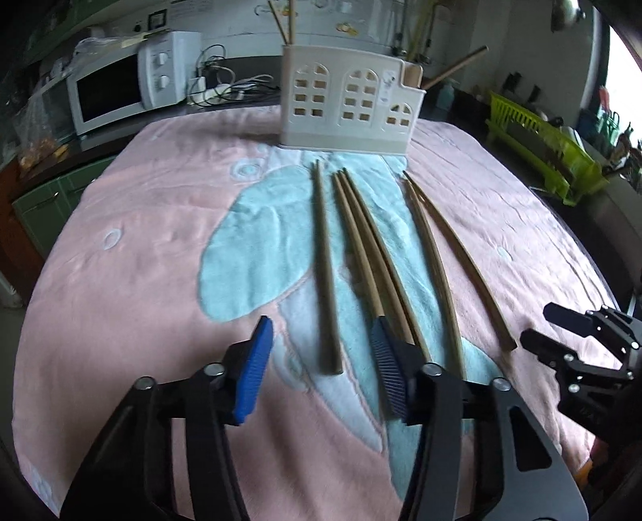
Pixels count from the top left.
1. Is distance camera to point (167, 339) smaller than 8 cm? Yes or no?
No.
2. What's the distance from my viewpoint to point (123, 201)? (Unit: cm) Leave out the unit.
20.5
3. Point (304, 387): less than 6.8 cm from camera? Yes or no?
No.
